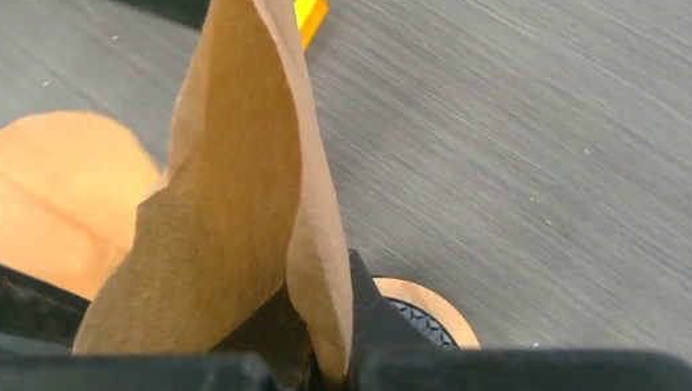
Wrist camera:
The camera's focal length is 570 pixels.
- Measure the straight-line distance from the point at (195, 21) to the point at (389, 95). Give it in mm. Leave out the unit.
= 339
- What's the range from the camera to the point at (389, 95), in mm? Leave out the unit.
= 468
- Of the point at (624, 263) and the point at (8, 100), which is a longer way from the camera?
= point at (8, 100)
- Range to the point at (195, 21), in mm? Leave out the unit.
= 139
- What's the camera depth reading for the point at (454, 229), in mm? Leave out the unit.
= 439
